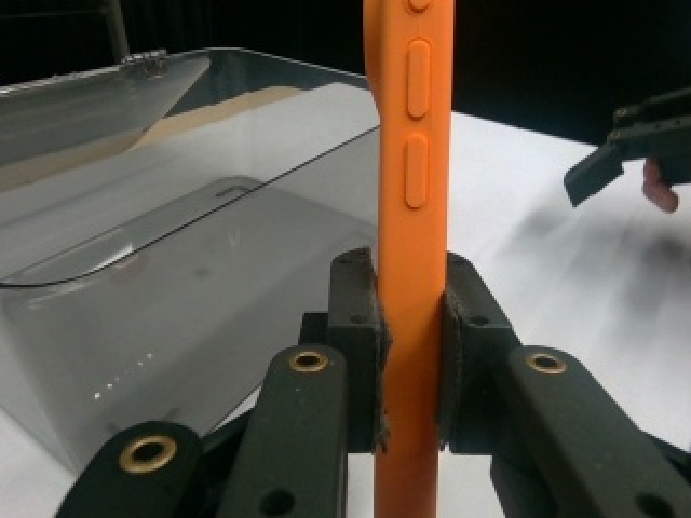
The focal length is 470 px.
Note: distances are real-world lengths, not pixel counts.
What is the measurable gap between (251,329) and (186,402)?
3.7 centimetres

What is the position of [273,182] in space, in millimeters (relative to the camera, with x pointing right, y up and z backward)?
(-25, 27, -165)

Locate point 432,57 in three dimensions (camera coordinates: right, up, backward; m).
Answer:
(0.015, 0.035, -0.081)

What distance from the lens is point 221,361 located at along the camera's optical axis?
0.185 m

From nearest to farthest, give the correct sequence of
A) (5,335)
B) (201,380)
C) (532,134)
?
(5,335) → (201,380) → (532,134)

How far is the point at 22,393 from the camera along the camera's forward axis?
0.152 metres

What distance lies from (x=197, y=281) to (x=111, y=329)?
0.030 metres

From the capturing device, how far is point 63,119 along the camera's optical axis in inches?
10.54

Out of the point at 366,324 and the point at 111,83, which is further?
the point at 111,83

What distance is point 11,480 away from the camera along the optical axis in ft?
0.575

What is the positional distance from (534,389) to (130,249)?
0.925ft

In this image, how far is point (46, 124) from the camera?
0.260m

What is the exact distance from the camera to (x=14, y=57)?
1400mm

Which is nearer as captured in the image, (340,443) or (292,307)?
(340,443)

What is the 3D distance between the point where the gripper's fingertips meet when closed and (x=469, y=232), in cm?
23.6

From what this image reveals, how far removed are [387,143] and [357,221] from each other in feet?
0.504

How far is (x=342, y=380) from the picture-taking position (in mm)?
68

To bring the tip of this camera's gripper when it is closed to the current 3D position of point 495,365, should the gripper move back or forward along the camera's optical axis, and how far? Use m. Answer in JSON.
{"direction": "back", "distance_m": 0.036}

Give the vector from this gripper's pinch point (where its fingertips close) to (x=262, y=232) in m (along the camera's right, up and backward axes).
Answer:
(-0.043, 0.017, -0.060)

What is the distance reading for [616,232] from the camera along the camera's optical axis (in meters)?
0.345

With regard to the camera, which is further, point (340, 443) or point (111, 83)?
point (111, 83)

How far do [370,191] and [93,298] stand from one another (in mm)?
144

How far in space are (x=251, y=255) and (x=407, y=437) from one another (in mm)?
103

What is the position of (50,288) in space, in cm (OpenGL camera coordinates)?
(-7.1, -0.7, -11.4)

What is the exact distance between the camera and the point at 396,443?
0.089 m

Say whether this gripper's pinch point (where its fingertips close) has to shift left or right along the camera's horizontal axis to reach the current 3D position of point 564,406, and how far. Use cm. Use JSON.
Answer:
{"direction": "right", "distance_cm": 1.7}

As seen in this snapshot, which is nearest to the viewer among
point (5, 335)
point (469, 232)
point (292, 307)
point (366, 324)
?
point (366, 324)
